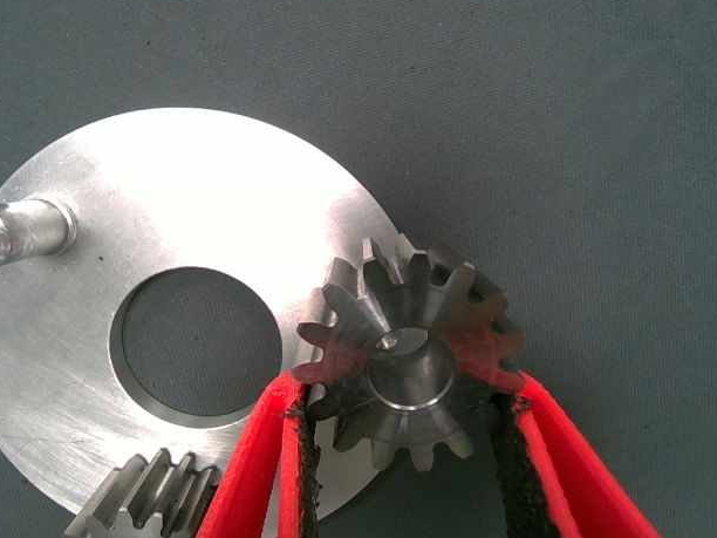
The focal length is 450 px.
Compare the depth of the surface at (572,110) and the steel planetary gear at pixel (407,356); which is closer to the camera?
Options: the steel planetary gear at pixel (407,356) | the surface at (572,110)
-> the steel planetary gear at pixel (407,356)
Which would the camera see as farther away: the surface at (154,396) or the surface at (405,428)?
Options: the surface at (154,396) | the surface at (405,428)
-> the surface at (154,396)
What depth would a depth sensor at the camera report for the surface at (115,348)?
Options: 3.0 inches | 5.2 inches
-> 5.2 inches
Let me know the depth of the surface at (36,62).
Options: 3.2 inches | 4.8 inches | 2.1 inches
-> 4.8 inches
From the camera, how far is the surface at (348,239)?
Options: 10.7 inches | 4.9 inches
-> 4.9 inches
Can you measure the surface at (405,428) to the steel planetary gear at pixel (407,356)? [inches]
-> 0.5 inches
